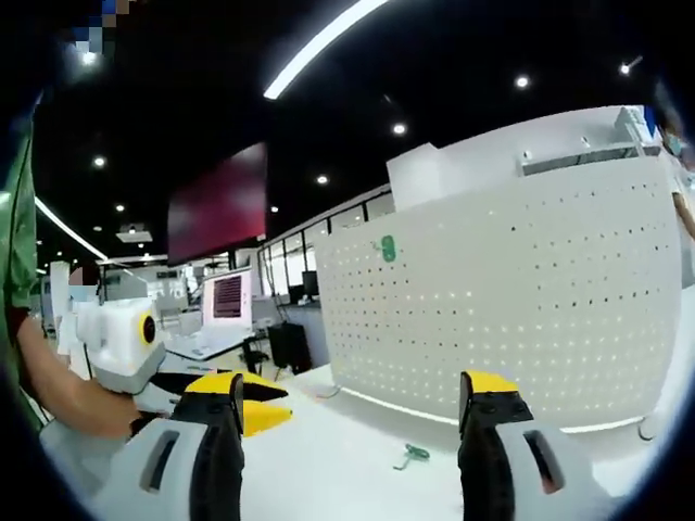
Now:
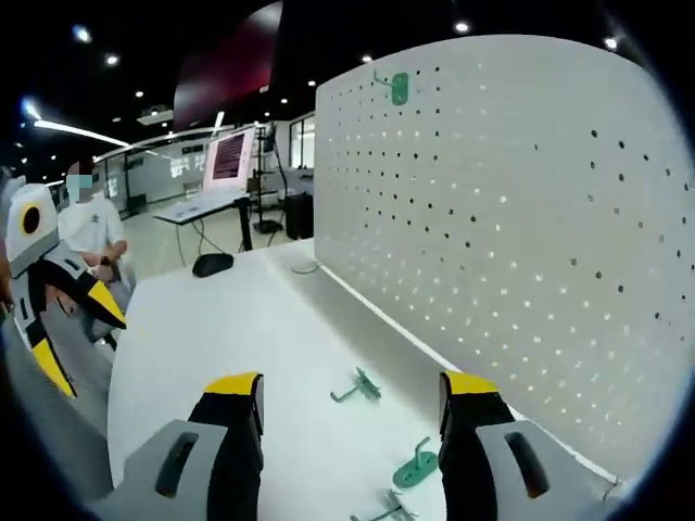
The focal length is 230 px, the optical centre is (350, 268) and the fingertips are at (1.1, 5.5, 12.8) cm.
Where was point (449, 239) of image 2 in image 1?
[442, 345]
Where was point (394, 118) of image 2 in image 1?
[388, 271]
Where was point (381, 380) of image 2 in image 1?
[425, 446]
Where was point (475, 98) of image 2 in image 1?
[441, 250]
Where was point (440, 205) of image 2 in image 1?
[431, 325]
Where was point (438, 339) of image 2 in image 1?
[452, 410]
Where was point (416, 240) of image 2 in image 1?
[419, 352]
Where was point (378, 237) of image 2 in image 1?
[389, 356]
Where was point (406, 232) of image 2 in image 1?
[411, 349]
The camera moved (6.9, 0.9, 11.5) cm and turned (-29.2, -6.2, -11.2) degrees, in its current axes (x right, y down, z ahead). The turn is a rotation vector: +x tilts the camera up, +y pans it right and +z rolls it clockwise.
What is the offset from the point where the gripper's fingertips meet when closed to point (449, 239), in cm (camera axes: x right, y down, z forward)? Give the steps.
In image 1: (442, 345)
Lens distortion: too large to triangulate
Depth by eye ≈ 21.5 cm
Right of the camera ≈ 9.8 cm
Down from the camera ≈ -3.0 cm
Offset = (right, down, depth) − fingertips = (9.8, -3.0, 21.5) − (1.1, 5.5, 12.8) = (8.7, -8.5, 8.7) cm
Is that point where the fingertips would close? no
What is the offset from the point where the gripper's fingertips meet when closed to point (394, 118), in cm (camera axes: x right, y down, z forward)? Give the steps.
In image 1: (388, 271)
Lens distortion: too large to triangulate
Depth by eye ≈ 22.4 cm
Right of the camera ≈ 5.1 cm
Down from the camera ≈ -17.6 cm
Offset = (right, down, depth) − fingertips = (5.1, -17.6, 22.4) − (1.1, 5.5, 12.8) = (4.0, -23.1, 9.6) cm
Is that point where the fingertips would close? no
